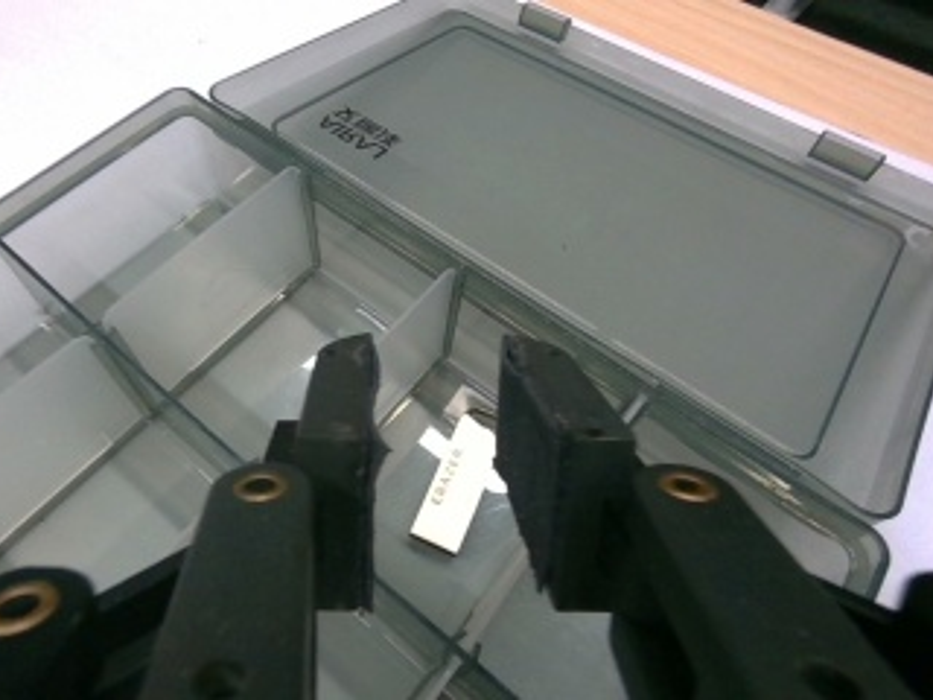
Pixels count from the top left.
Could a parallel gripper set to 0.03 metres close around the small white eraser located at (453, 500)?
=> Yes
Give me the longest visible dimension of the small white eraser located at (453, 500). Tell me briefly.
=> Estimated 0.033 metres.
